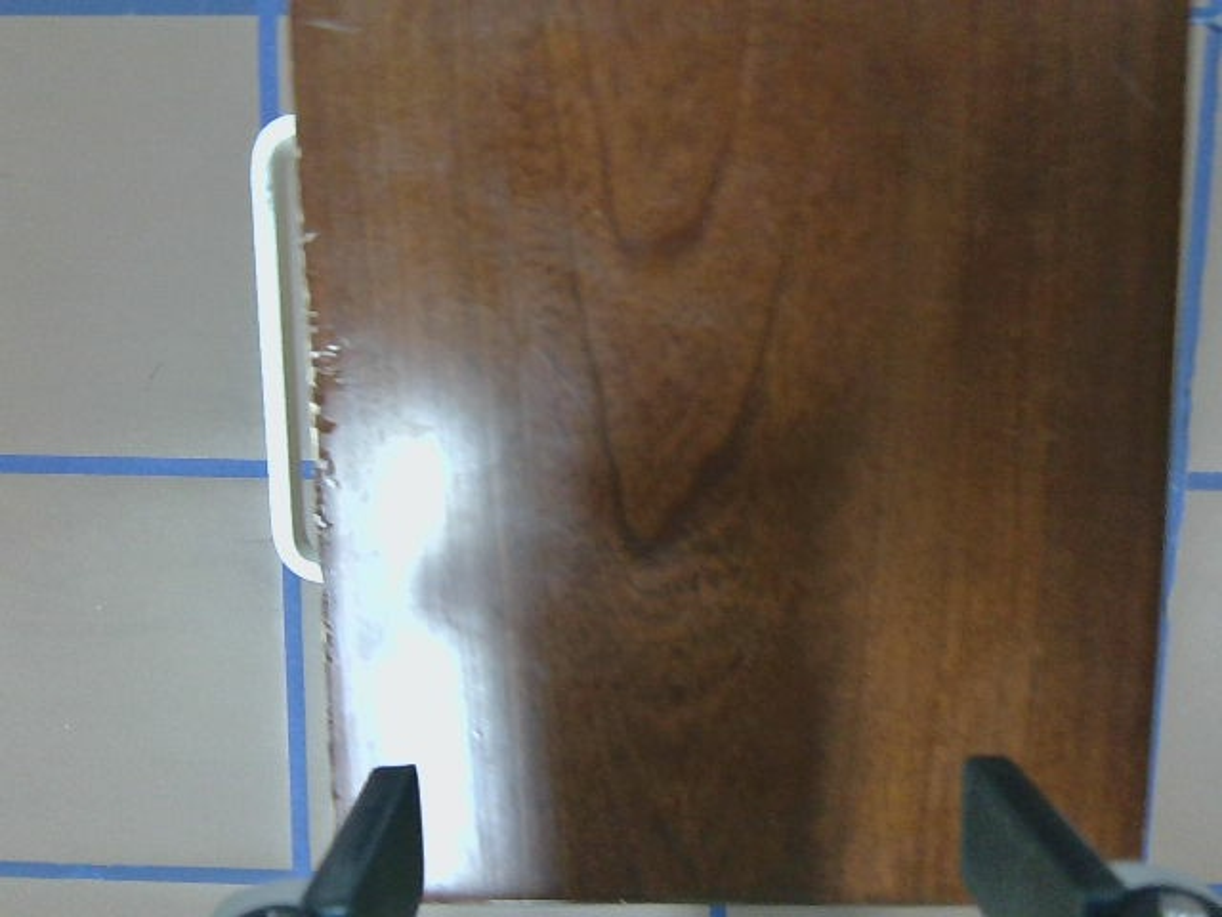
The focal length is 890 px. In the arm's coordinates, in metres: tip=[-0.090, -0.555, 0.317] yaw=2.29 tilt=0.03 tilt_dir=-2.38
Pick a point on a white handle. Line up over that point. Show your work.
White handle: at (273, 157)
Going straight down, the gripper lands at: (660, 620)
Error right in the picture ≈ -0.128 m
Error up in the picture ≈ 0.152 m
Picture right, in the arm's axes = (cos(yaw), sin(yaw)) = (cos(2.29), sin(2.29)) = (-0.659, 0.752)
Picture up, in the arm's axes = (-sin(yaw), cos(yaw)) = (-0.752, -0.659)
Move = error right × picture right + error up × picture up = -0.128 × (-0.659, 0.752) + 0.152 × (-0.752, -0.659) = (-0.030, -0.196) m
Target = tip + move = (-0.090, -0.555) + (-0.030, -0.196) = (-0.120, -0.751) m
Length of the move = √((-0.030)² + (-0.196)²) = 0.198 m
Lined up before moving (within 0.02 m)? 0.198 ≥ 0.02, so no
